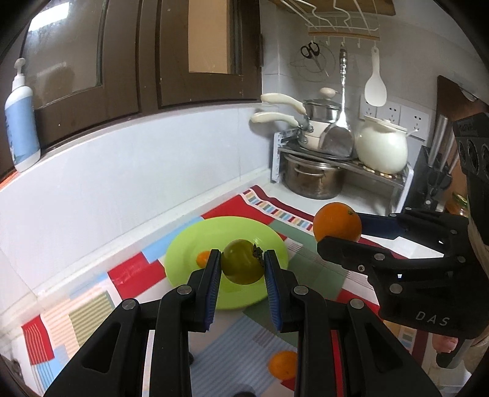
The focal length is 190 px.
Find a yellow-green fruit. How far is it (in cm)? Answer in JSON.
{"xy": [241, 266], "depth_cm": 10.4}
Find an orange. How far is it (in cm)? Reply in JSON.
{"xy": [335, 219], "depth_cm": 12.1}
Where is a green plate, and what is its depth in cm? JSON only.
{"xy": [211, 233], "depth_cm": 38.3}
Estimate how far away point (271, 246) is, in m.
0.344
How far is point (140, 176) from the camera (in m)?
0.296
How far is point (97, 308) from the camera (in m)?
0.218
